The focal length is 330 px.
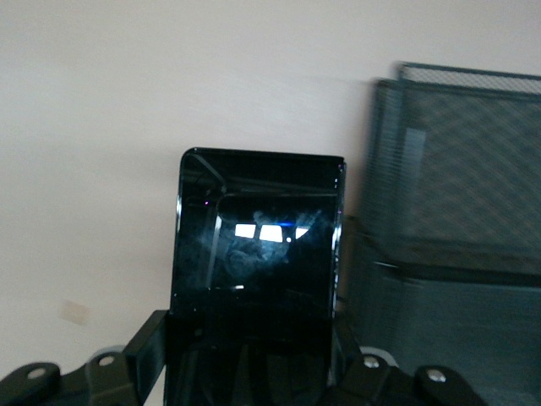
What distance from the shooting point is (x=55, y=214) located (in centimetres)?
33.7

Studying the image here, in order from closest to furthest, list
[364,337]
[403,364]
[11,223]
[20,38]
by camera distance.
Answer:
1. [403,364]
2. [364,337]
3. [20,38]
4. [11,223]

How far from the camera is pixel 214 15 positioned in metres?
0.302

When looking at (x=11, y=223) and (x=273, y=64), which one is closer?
(x=273, y=64)

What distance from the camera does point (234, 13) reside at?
302 mm

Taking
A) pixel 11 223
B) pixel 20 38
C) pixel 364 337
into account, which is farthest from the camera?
pixel 11 223

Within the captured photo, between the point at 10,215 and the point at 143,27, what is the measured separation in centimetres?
23.6

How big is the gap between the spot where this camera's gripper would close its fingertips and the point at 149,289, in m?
0.228

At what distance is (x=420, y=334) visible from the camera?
0.218 meters

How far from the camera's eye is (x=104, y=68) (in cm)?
31.1

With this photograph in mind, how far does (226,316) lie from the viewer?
0.146 metres

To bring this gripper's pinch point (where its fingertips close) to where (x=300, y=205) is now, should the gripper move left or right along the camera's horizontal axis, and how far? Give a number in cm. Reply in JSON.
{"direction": "right", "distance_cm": 2.3}

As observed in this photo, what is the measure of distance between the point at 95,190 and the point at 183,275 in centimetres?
23.9

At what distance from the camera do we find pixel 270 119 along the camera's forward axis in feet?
1.047

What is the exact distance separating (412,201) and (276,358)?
241 mm

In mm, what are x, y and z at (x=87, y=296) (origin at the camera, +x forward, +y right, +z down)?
(355, -202, 101)

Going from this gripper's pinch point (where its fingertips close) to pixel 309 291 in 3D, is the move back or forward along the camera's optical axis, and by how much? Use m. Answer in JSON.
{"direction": "back", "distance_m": 0.022}

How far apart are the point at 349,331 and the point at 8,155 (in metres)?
0.369

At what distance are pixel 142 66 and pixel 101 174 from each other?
115 mm

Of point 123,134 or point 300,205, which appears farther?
point 123,134

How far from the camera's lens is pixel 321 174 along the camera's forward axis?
141mm

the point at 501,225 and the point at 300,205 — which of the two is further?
the point at 501,225

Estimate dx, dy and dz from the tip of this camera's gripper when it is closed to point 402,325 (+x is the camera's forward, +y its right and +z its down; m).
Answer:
(0.056, 0.099, 0.022)

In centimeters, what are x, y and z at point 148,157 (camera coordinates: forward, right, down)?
(32.6, -12.4, -4.7)

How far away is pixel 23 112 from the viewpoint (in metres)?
0.318

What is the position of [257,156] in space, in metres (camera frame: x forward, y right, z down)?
(0.144, -0.007, -0.021)

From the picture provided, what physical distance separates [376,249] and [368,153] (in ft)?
0.392
